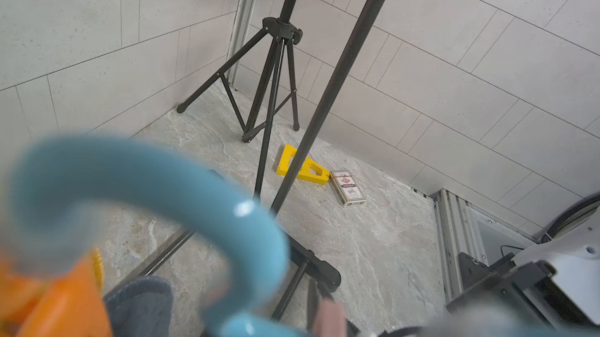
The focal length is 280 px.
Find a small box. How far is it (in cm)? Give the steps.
Position in the image: (342, 180)
Endpoints: (338, 170), (355, 205)
Span in pixels = sqrt((355 - 338)**2 + (205 - 170)**2) = 39 px
Physical span ~ 9.0 cm
Distance from the camera = focal length * physical span / span in pixels = 280 * 9.0 / 39 = 64.6 cm
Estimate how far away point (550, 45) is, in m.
0.586
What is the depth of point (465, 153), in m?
0.753
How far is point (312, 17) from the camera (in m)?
0.734
